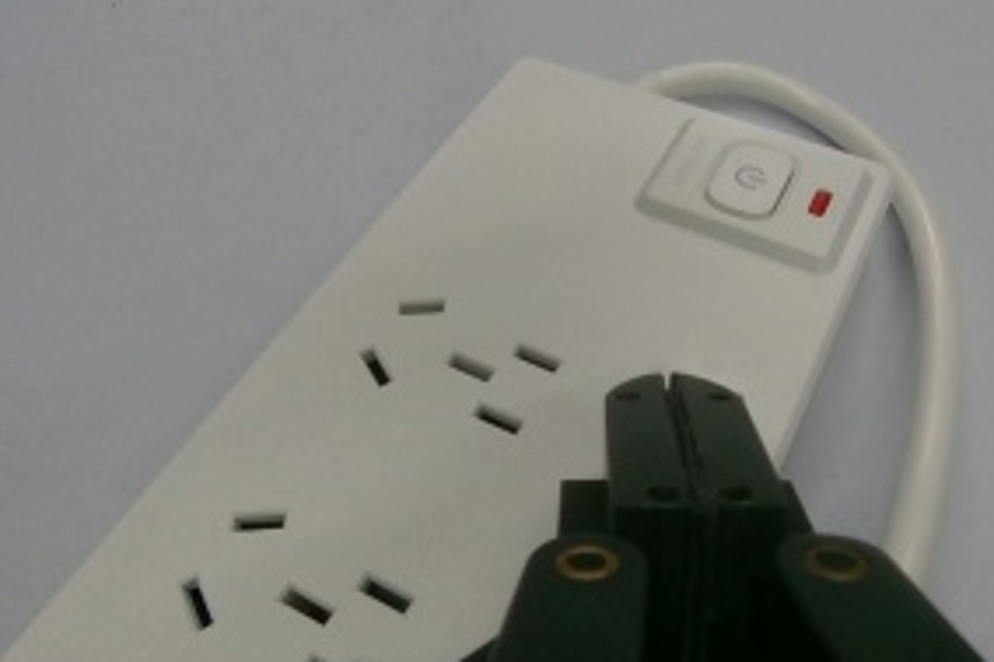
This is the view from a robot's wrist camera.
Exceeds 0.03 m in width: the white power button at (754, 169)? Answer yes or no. No
